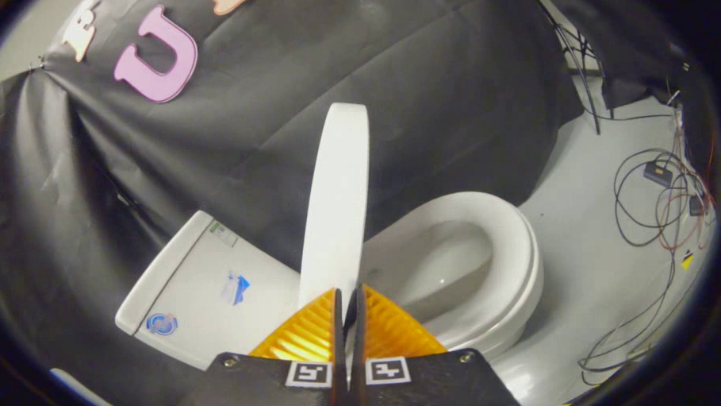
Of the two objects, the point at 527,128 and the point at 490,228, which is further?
the point at 527,128

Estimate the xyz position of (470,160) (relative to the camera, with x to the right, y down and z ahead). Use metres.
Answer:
(0.326, -0.138, 0.710)

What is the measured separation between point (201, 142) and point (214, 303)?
569 mm

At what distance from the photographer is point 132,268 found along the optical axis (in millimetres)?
482

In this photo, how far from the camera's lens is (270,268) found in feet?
1.72

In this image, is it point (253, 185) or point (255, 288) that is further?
point (253, 185)

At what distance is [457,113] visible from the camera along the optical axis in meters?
0.63

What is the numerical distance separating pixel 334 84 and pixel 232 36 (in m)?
0.34

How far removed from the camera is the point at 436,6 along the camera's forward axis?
461 mm

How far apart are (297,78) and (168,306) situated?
0.64m

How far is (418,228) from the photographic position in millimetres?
465

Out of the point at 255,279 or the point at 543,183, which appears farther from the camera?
the point at 543,183

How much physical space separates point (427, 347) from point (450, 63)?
27.50 inches

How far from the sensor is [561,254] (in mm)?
542

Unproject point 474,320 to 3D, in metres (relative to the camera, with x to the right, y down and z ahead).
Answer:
(0.144, 0.170, 0.273)

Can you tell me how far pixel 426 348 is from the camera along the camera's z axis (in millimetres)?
83

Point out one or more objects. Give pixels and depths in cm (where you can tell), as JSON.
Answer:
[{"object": "pale floor", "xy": [595, 276]}, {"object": "raised toilet lid", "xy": [335, 202]}, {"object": "tank", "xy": [190, 293], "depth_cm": 32.8}, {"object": "bowl", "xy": [445, 270], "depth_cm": 46.4}, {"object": "open toilet seat", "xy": [516, 245], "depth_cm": 30.1}]

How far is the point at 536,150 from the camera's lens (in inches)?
27.85
